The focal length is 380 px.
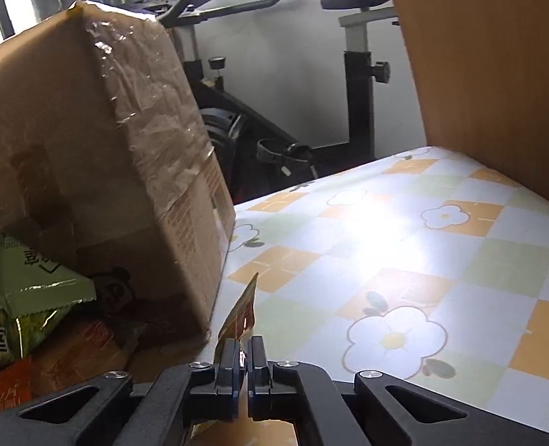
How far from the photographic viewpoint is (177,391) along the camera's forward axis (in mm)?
70

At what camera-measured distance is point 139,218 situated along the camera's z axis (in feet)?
0.637

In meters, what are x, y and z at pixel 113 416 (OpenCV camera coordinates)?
(-0.032, 0.038, 0.064)

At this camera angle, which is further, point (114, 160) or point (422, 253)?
point (422, 253)

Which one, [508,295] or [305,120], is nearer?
[508,295]

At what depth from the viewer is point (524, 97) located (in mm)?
327

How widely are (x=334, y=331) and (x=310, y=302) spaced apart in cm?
3.5

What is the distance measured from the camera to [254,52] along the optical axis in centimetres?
118.4

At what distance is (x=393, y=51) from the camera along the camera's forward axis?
864 millimetres

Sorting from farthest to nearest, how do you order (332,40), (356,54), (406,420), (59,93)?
(332,40)
(356,54)
(59,93)
(406,420)

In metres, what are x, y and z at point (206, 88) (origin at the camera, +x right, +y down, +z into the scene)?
(-0.198, -0.409, 1.086)

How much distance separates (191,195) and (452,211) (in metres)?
0.202

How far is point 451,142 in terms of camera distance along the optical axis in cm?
45.2

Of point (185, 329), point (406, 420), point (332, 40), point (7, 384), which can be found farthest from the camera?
point (332, 40)

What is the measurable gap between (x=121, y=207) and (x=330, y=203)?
0.740ft

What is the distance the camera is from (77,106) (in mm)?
169

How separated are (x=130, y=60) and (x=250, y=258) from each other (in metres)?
0.183

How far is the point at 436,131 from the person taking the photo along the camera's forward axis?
0.466 metres

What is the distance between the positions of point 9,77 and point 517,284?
0.994 ft

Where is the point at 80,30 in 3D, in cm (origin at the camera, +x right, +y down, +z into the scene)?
(-9.2, -9.8, 15.3)

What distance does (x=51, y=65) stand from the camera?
158 millimetres

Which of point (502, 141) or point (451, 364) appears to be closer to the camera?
point (451, 364)
